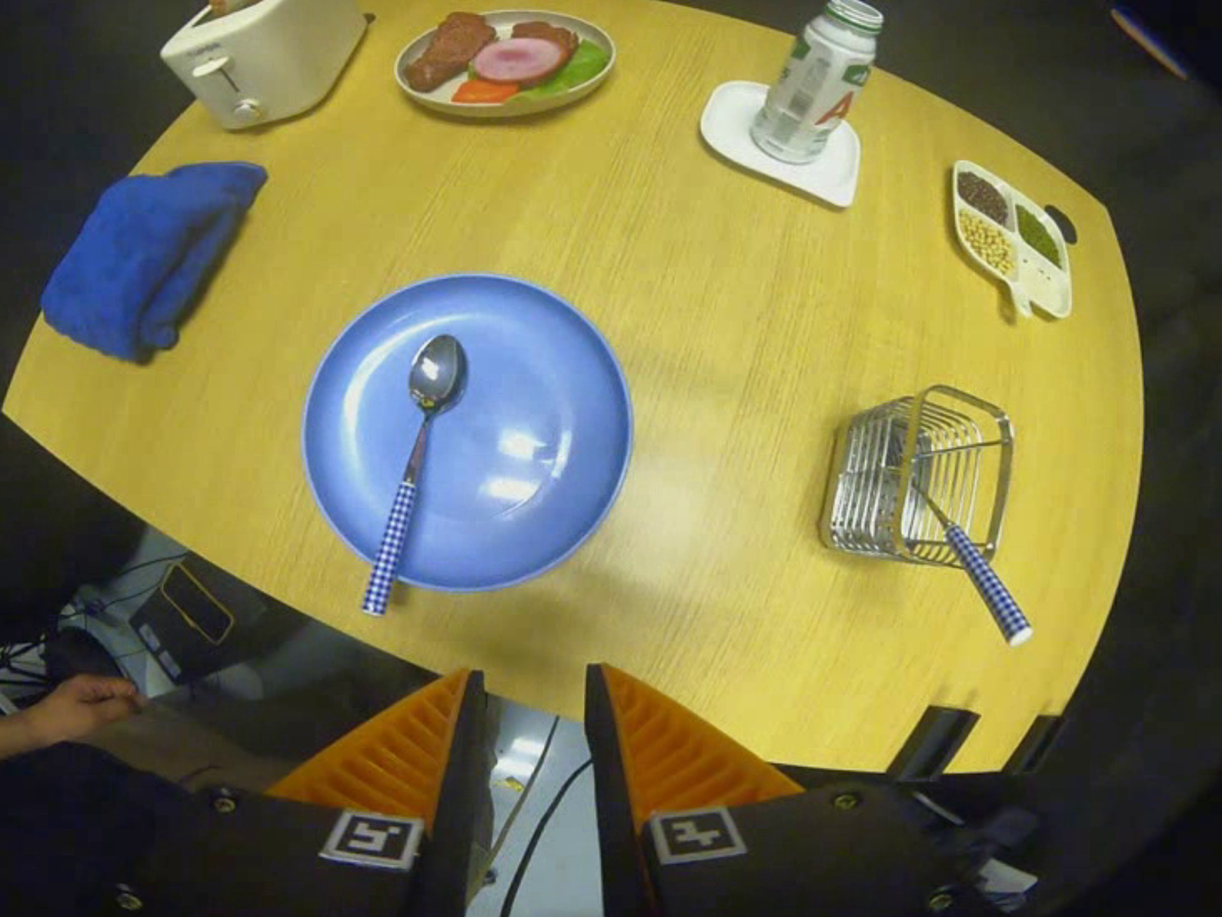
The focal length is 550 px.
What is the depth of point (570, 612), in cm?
33.5
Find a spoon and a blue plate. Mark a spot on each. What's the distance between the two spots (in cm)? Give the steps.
Spoon: at (436, 368), depth ≈ 33.9 cm
Blue plate: at (533, 438), depth ≈ 34.5 cm
Offset across the image ≈ 8.0 cm
Depth offset = 34.5 − 33.9 = 0.6 cm
Straight-line distance = √(offset across the image² + depth offset²) = √(8.0² + 0.6²) = 8.0 cm
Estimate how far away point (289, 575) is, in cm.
35.1
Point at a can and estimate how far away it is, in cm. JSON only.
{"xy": [807, 104], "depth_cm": 28.0}
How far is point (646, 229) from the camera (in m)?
0.365
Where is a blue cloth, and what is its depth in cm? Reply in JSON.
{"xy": [162, 221], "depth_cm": 31.0}
